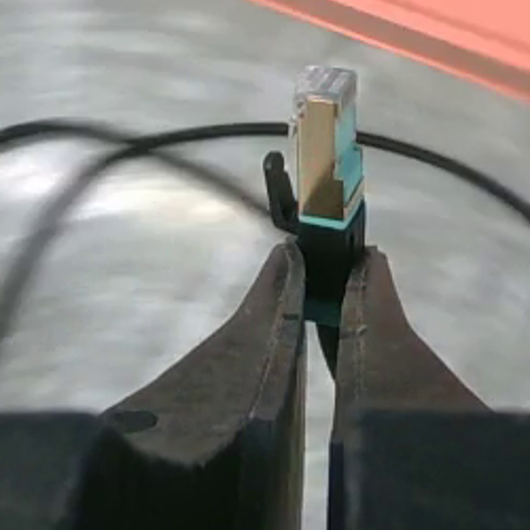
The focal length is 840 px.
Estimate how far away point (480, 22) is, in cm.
37.9
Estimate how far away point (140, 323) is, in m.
0.385
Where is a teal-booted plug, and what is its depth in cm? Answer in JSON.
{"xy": [327, 92], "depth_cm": 13.0}
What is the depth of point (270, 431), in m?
0.071
